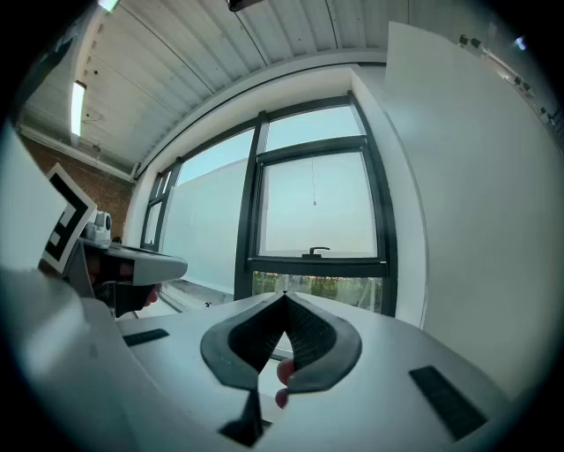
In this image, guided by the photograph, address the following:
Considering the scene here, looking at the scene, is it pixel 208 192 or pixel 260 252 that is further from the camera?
pixel 208 192

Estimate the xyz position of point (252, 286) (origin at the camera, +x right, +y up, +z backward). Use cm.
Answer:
(-23.5, -43.5, -90.0)

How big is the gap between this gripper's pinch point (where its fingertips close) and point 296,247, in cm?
75.4

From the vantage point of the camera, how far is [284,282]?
84.6 cm

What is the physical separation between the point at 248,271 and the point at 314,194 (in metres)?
0.695

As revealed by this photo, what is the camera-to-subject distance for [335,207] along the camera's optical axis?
826 millimetres

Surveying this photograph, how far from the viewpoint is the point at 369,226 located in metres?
0.729

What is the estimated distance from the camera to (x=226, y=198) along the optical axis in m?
1.156

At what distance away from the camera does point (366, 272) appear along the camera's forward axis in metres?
0.627

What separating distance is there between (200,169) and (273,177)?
1152 mm

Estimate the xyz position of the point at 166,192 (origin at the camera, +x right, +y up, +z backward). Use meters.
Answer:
(-1.872, 0.541, -1.650)

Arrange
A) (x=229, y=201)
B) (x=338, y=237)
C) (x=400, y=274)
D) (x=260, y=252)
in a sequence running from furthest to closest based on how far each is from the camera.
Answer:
(x=229, y=201) > (x=260, y=252) > (x=338, y=237) > (x=400, y=274)

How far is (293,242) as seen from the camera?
2.841ft

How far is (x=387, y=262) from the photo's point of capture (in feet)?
1.922

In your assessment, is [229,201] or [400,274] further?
[229,201]

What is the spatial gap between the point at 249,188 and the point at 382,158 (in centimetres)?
91.6

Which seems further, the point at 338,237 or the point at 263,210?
the point at 263,210

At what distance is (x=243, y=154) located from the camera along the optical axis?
1.233 metres

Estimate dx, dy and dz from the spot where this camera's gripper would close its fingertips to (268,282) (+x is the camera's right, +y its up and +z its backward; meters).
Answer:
(-0.109, -0.341, -0.775)

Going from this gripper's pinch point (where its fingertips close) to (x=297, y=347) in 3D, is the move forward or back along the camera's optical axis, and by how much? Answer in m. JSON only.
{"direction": "back", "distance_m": 0.022}

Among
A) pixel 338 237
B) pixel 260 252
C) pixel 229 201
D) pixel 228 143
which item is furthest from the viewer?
pixel 228 143

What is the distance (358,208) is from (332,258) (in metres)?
0.355

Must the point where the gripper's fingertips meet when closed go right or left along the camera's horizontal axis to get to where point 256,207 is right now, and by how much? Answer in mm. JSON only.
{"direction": "left", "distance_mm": 197}

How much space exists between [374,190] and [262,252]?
0.832 metres

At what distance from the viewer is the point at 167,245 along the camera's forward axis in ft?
4.671

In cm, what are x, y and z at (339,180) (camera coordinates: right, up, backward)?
(37.7, 31.5, -85.2)

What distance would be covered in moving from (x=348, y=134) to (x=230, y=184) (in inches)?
44.26
